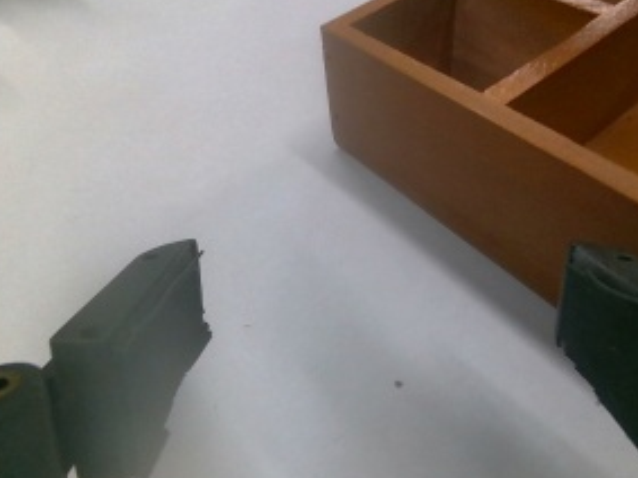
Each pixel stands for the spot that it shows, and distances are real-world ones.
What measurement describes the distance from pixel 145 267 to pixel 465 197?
99mm

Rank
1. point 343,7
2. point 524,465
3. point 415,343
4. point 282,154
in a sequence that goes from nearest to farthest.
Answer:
1. point 524,465
2. point 415,343
3. point 282,154
4. point 343,7

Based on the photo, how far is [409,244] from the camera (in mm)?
164

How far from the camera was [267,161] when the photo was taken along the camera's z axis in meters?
0.199

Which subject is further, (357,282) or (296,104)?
(296,104)

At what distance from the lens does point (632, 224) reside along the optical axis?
0.101 m

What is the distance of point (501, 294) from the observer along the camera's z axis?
0.147m

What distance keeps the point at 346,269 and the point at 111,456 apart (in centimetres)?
10.2

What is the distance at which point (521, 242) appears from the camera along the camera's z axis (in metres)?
0.136

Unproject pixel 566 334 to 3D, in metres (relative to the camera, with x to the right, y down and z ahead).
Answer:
(0.046, 0.018, 0.089)

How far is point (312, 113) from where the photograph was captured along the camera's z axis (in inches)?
8.45

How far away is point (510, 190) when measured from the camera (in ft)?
0.417

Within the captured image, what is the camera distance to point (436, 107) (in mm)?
133

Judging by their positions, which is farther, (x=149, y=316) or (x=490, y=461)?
(x=490, y=461)

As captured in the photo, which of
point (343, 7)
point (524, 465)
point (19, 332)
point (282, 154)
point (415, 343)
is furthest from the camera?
point (343, 7)

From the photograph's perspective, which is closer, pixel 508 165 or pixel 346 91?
pixel 508 165

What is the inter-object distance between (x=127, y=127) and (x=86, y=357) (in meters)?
0.187

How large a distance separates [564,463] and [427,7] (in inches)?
5.94

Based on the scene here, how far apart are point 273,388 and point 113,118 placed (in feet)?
0.525

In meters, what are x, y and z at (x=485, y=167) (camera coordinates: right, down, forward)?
(0.045, -0.019, 0.130)

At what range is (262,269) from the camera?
0.166 meters

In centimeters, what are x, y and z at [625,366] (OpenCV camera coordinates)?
(4.7, 2.0, 7.3)

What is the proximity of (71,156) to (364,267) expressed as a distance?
0.145 m
